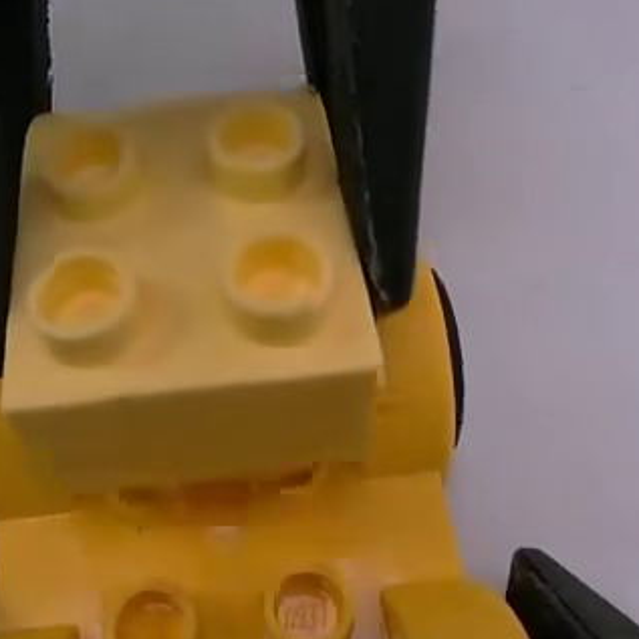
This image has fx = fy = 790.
Input: Edge to edge, how wide is the pale brick near column 190, row 371? Give it in inches. Return JSON.
Output: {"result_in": 1.3}
Input: What's the distance to the pale brick near column 190, row 371 from the camera position? Give it in inches. Return JSON.
Output: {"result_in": 2.7}
